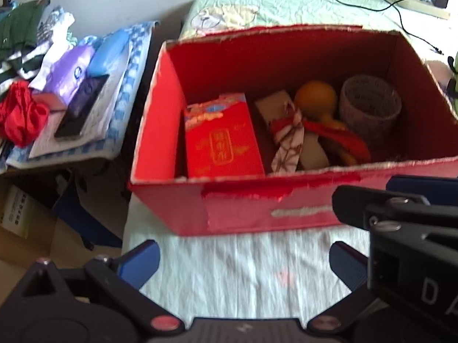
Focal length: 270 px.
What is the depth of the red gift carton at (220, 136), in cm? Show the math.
Real size ≈ 7.6 cm
Edge pixels: (185, 139), (254, 134)
Size in pixels = √((254 − 185)² + (139 − 134)²) = 69 px
Distance = focal length × real size / size in pixels = 270 × 7.6 / 69 = 29.7 cm
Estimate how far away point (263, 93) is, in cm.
33.0
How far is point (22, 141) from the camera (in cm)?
39.5
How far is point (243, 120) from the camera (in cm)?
29.5
